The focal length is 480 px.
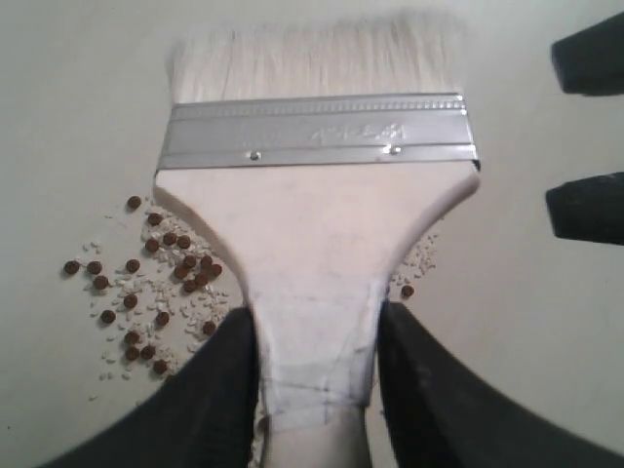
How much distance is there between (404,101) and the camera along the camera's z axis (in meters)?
0.12

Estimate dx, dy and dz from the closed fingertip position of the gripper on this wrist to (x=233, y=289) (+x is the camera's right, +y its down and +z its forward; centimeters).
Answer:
(-4.9, 1.6, 17.9)

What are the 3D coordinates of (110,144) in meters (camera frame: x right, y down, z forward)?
(-0.120, -0.040, 0.289)

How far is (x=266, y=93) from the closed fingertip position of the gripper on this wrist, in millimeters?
66

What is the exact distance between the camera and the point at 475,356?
0.33 m

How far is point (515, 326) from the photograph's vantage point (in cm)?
34.4

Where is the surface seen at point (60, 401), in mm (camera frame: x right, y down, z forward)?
(-137, 104, 268)

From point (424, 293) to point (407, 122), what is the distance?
22.9 centimetres

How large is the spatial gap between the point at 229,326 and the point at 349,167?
0.05 m

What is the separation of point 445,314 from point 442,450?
0.28 meters

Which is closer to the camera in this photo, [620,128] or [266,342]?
[266,342]

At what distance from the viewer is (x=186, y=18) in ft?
1.02

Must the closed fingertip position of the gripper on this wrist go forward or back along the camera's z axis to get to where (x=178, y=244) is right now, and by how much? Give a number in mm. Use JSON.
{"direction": "forward", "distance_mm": 170}

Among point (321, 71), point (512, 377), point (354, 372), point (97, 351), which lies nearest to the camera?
point (354, 372)

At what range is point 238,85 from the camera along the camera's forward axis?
0.13 m

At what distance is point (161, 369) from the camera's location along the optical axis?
28.1 cm

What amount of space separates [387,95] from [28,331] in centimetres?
24.5

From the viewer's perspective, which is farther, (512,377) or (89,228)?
(512,377)

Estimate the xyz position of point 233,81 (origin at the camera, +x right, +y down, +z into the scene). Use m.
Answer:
(-0.021, -0.036, 0.131)

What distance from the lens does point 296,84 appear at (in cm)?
12.9

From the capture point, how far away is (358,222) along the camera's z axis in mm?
111

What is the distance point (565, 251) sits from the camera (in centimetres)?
36.3

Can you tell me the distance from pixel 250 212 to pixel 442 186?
4.6 cm

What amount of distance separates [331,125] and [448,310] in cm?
24.6

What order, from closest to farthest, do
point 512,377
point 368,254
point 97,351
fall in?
point 368,254
point 97,351
point 512,377

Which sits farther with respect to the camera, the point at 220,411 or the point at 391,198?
the point at 391,198

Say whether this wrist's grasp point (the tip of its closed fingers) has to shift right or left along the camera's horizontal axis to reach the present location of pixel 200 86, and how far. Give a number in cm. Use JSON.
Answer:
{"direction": "left", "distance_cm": 3.1}
